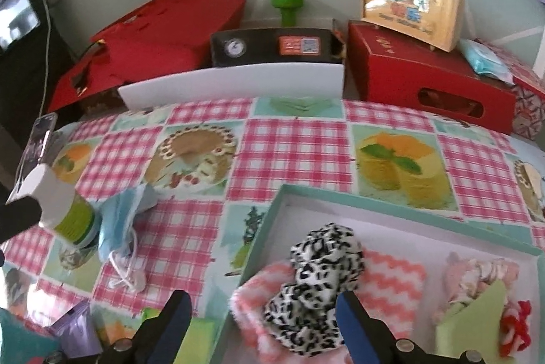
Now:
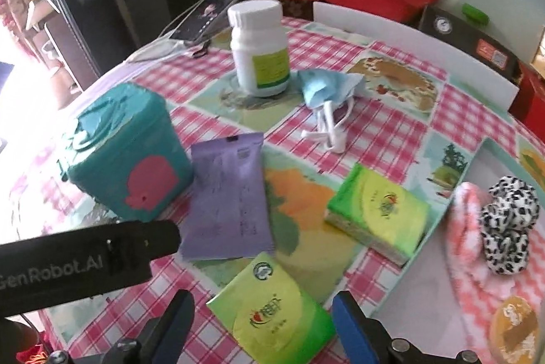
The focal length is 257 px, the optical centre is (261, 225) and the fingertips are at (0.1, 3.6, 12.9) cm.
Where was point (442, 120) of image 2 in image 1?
[242, 179]
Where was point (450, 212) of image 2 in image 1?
[235, 323]
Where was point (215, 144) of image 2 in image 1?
[64, 320]
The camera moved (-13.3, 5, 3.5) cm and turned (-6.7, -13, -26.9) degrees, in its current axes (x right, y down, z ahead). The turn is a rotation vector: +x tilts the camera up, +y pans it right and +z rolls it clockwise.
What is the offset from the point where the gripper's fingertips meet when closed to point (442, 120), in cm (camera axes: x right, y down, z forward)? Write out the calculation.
Same point in image 1: (242, 179)
Lens distortion: too large to triangulate
Depth by eye: about 21.1 cm
Right of the camera: about 19.8 cm
Down from the camera: about -11.5 cm
From the fingertips = (right, down, depth) - fingertips = (19.8, -11.5, 21.1) - (0.1, 3.6, 12.9) = (19.7, -15.1, 8.2) cm
Between the fingers? no
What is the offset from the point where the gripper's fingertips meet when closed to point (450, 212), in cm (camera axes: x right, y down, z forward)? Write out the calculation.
Same point in image 1: (235, 323)
Lens distortion: too large to triangulate
Depth by eye: about 14.1 cm
Right of the camera: about 13.0 cm
Down from the camera: about -0.9 cm
From the fingertips = (right, down, depth) - fingertips = (13.0, -0.9, 14.1) - (0.1, 3.6, 12.9) = (12.9, -4.5, 1.2) cm
Between the fingers? no
